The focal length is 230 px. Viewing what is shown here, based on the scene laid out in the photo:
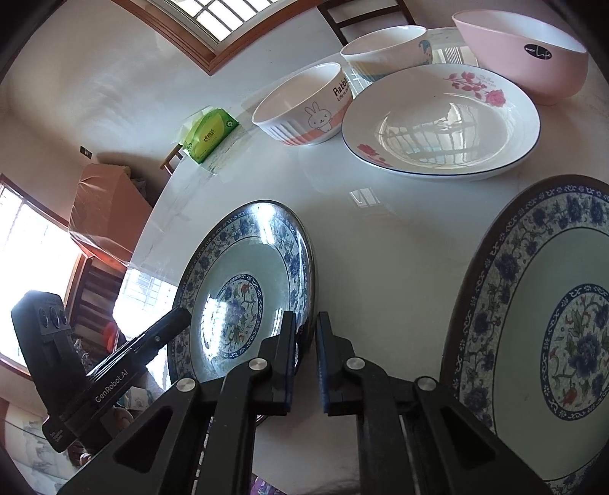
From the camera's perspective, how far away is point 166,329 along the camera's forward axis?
16.2 cm

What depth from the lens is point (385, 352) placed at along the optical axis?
116 millimetres

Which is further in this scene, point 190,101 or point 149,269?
point 190,101

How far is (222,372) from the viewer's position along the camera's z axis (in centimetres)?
16.0

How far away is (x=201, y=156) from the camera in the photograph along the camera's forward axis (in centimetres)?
46.0

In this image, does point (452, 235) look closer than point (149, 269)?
Yes

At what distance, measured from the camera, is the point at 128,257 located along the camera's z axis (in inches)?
71.84

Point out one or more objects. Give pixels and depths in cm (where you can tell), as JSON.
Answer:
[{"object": "pink bowl", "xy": [525, 49]}, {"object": "rabbit bowl", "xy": [305, 107], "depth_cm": 17.3}, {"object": "white bowl", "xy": [384, 49]}, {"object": "white rose plate", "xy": [441, 126], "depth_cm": 15.3}]

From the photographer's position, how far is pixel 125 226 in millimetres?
1717

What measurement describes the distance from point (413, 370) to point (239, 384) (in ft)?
0.286

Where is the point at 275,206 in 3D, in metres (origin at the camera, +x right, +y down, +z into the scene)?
(-0.021, -0.039, 0.173)

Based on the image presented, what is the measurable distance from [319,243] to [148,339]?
6.08 inches

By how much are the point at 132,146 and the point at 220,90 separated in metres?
1.143

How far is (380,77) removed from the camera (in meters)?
0.191

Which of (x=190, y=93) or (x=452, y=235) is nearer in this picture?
(x=452, y=235)

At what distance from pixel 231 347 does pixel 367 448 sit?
14.6cm

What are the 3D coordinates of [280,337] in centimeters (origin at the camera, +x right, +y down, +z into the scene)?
(-1.0, 3.5, 9.8)

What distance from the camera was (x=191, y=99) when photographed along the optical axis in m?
1.085
